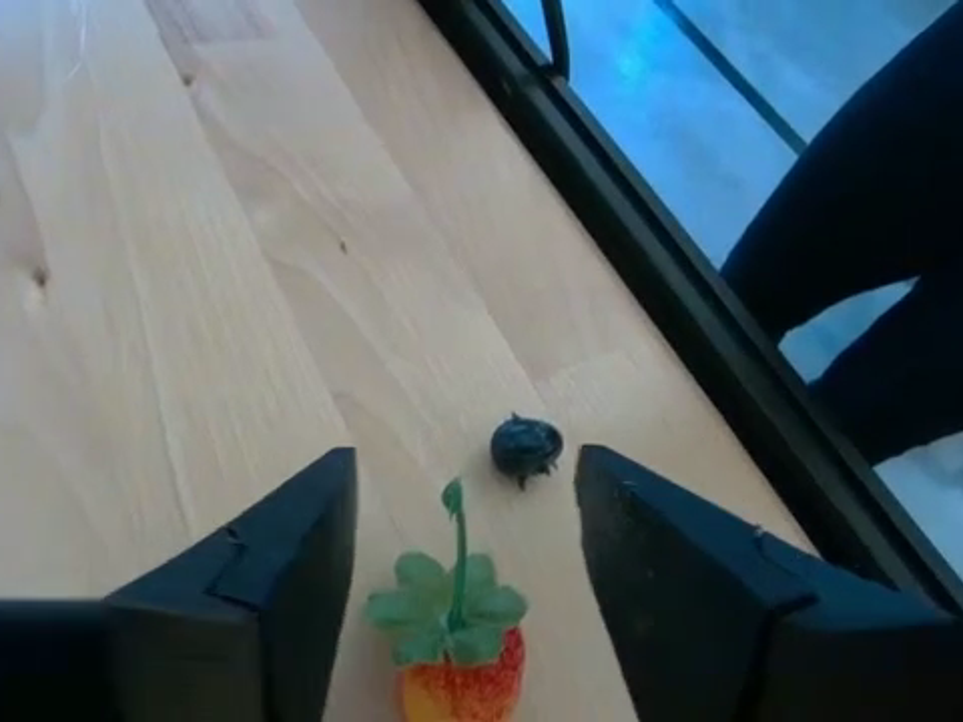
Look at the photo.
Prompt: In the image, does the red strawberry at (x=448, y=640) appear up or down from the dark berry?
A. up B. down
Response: B. down

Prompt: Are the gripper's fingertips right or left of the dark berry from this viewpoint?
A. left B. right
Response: A. left

